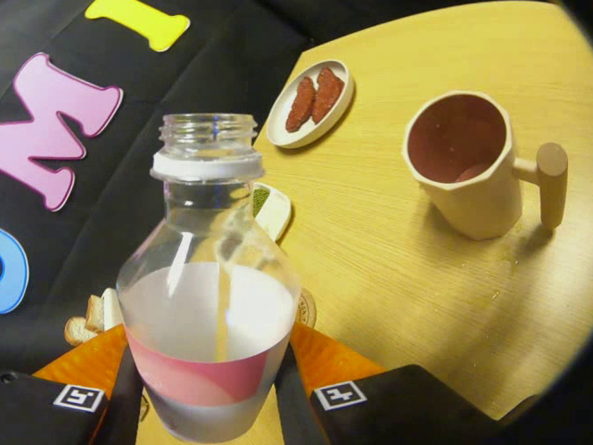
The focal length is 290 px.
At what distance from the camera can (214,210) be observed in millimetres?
82

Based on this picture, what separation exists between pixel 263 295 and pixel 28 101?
73.5cm

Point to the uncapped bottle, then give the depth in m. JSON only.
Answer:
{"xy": [210, 295], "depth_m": 0.078}

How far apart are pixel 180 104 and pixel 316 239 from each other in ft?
1.691

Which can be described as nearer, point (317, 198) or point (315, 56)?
point (317, 198)

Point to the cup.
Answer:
(468, 166)

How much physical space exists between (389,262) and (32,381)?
0.923 ft

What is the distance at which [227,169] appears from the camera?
0.256 ft

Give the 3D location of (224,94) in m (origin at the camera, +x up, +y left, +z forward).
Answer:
(0.380, 0.169, 0.669)

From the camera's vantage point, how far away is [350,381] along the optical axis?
8.2cm

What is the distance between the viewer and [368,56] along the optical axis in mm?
471

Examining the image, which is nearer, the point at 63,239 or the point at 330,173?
the point at 330,173

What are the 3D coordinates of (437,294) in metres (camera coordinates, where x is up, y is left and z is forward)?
(-0.069, -0.122, 0.218)

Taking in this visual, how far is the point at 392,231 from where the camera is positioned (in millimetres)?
290

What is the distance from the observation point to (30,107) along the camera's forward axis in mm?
400

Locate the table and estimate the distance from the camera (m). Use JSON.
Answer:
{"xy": [437, 295], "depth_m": 0.218}

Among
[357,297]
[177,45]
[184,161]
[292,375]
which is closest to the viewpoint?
[184,161]

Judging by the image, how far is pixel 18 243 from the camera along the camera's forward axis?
436 mm

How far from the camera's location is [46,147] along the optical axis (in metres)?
0.446

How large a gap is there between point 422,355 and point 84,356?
0.742ft
